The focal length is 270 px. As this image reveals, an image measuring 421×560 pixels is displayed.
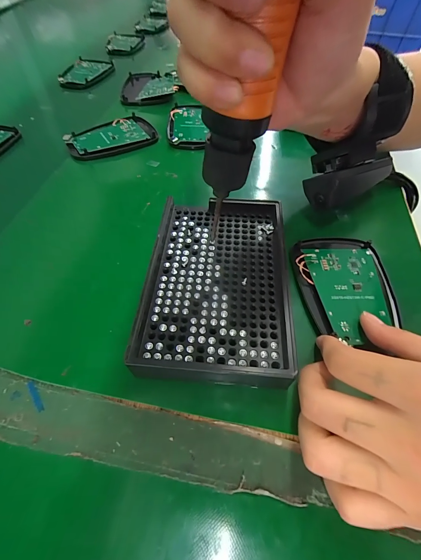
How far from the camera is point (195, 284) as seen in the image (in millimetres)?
181

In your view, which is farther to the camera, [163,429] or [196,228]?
[196,228]

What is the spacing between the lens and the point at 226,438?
0.142 m

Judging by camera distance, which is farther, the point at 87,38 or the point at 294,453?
the point at 87,38

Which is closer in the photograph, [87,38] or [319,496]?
[319,496]

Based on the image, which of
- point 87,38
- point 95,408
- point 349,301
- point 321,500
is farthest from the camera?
point 87,38

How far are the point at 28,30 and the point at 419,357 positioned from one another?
3.112ft

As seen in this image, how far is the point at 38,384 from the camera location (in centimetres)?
15.8

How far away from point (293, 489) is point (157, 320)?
11.0 cm

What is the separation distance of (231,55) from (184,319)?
5.03 inches

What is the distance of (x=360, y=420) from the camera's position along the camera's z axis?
11.3 centimetres

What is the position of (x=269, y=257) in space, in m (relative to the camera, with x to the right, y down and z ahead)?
(0.042, -0.016, 0.194)

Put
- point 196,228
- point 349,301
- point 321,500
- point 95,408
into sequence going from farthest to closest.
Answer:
point 196,228 → point 349,301 → point 95,408 → point 321,500

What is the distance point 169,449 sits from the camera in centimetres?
13.9

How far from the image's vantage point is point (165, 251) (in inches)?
7.77

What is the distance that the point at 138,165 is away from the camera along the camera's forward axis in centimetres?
28.2

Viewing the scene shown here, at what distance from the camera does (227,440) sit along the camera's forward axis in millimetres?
142

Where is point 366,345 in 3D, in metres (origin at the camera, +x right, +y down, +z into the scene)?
(0.094, 0.040, 0.164)

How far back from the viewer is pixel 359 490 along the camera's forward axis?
0.112m

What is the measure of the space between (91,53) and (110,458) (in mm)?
939

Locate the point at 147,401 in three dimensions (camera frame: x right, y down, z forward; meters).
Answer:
(-0.035, 0.069, 0.154)

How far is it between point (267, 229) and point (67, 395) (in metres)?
0.172

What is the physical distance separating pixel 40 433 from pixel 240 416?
10.7 cm
